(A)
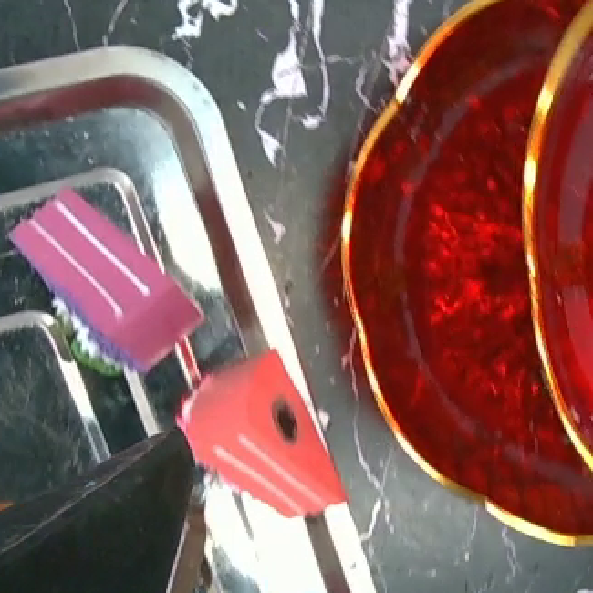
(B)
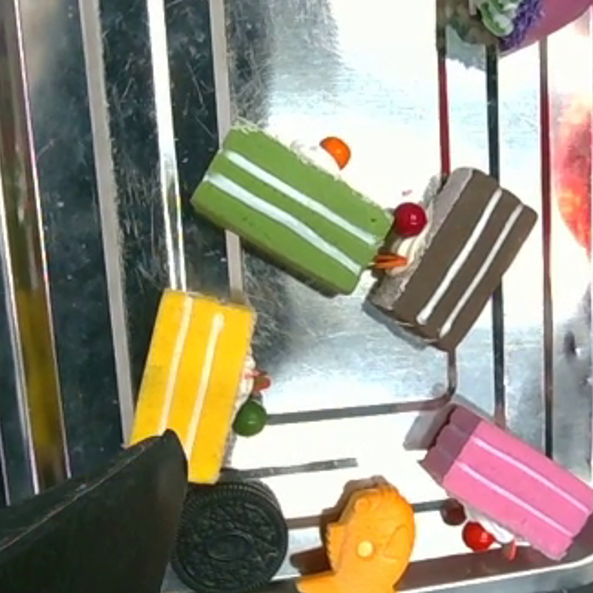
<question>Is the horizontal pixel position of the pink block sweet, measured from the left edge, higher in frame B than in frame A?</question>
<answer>yes</answer>
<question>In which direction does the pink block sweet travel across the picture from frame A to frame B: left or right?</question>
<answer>right</answer>
